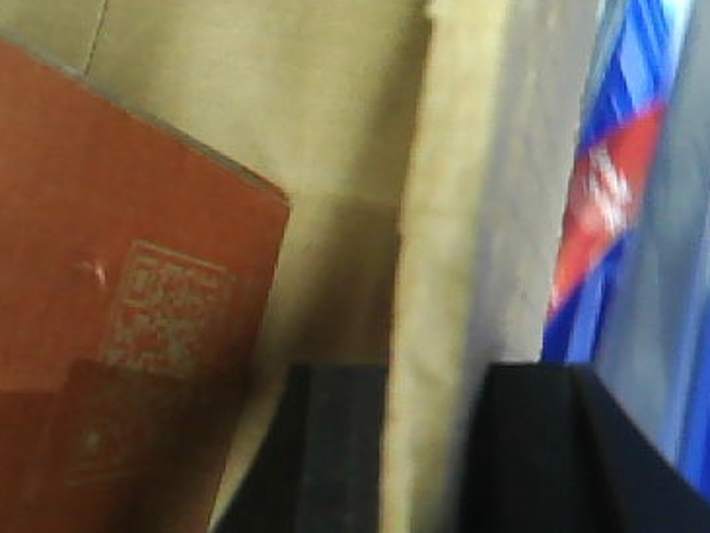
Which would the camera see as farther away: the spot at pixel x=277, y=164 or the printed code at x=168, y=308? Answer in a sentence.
My answer is the spot at pixel x=277, y=164.

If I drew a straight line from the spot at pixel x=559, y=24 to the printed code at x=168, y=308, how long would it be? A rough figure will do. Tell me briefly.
Roughly 13 cm in a straight line.

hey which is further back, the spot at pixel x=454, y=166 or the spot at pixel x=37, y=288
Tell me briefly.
The spot at pixel x=37, y=288.

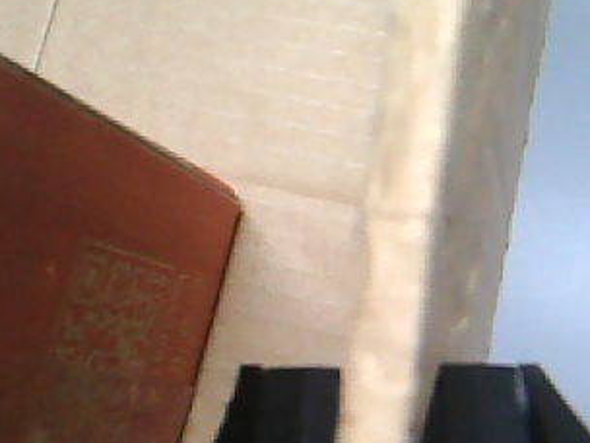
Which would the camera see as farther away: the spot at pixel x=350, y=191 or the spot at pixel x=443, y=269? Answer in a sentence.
My answer is the spot at pixel x=350, y=191.

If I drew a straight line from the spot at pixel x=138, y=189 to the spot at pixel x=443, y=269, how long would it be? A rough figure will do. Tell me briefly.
Roughly 15 cm in a straight line.

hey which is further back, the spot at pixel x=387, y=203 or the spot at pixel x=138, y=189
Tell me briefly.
The spot at pixel x=138, y=189.

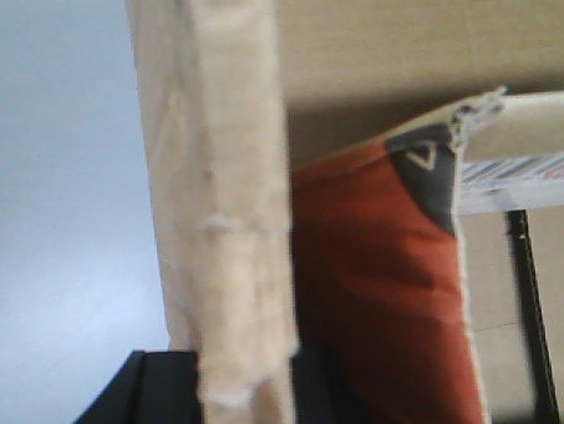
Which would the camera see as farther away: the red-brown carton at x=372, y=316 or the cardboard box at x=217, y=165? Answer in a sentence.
My answer is the red-brown carton.

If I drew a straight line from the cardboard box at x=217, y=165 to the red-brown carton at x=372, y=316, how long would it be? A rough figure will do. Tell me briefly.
Roughly 7 cm in a straight line.

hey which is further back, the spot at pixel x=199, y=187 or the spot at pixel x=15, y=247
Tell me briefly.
The spot at pixel x=15, y=247.

